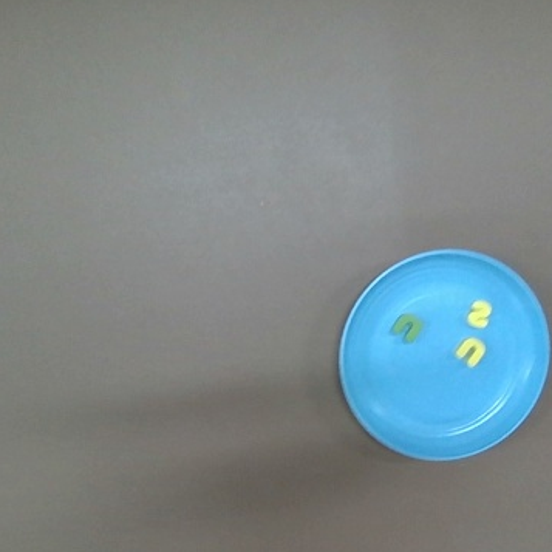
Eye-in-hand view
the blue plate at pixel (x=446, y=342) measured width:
19.7 cm
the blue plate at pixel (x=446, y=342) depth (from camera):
57.2 cm
